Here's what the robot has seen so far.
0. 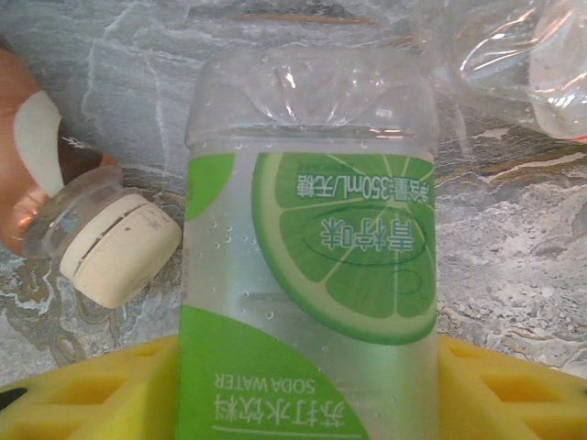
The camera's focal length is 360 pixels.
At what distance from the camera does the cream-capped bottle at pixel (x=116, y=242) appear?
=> Roughly 9.5 cm.
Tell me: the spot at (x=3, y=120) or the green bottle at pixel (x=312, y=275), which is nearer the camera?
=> The green bottle at pixel (x=312, y=275).
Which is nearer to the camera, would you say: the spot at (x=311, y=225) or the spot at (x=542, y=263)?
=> The spot at (x=311, y=225).
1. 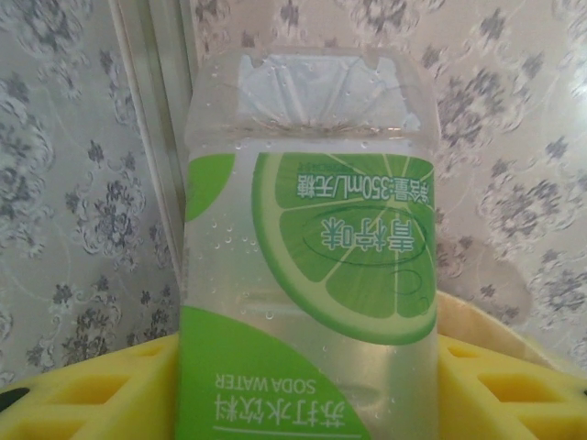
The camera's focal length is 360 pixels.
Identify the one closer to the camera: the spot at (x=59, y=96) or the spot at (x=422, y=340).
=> The spot at (x=422, y=340).
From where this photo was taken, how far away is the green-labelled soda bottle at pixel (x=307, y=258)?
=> Roughly 6.5 cm.
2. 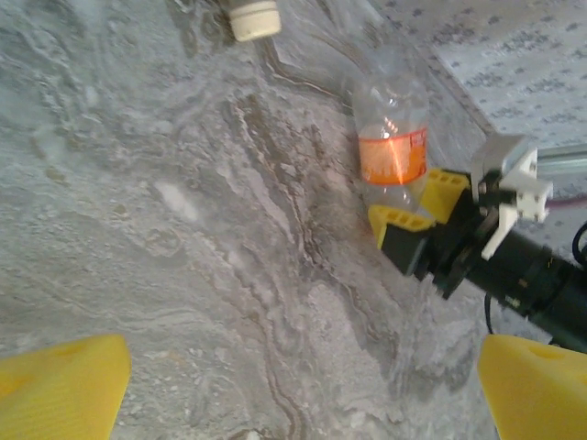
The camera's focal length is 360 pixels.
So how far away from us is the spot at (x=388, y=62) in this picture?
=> Roughly 39.2 cm.
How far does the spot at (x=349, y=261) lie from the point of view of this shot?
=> Roughly 33.8 cm.
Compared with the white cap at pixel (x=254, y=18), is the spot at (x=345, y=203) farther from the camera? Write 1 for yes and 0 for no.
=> 1
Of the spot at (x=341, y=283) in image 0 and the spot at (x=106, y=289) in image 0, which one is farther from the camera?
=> The spot at (x=106, y=289) in image 0.
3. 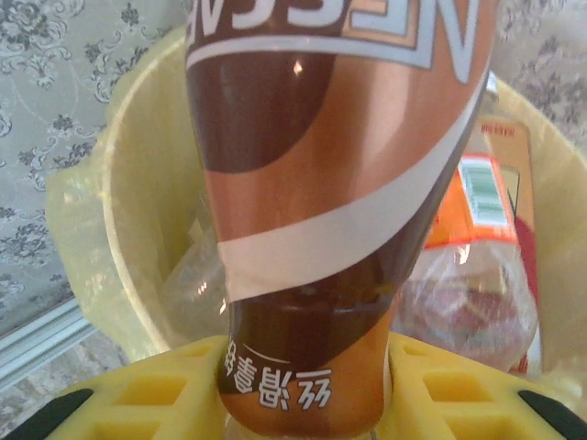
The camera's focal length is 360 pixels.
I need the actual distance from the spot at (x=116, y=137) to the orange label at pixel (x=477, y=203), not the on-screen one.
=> Roughly 14.3 cm.
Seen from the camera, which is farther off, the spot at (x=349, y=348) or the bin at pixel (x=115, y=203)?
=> The bin at pixel (x=115, y=203).
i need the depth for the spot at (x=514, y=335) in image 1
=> Roughly 23.2 cm.
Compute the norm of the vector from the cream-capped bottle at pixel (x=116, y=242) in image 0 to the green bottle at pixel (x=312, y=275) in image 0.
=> Roughly 5.8 cm.
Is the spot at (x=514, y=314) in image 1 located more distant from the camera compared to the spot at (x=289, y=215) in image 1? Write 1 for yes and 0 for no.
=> 1
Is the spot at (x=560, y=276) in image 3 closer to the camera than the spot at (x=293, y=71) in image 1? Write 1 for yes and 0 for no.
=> 0
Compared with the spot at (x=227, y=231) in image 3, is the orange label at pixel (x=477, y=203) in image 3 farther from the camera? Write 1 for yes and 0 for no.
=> 1
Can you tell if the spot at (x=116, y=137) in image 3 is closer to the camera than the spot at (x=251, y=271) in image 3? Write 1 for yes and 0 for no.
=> 0
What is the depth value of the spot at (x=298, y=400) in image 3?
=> Roughly 6.7 cm.
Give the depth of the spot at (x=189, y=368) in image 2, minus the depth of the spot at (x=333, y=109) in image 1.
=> 14.9 cm.
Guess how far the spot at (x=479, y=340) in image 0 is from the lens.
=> Roughly 11.8 cm.
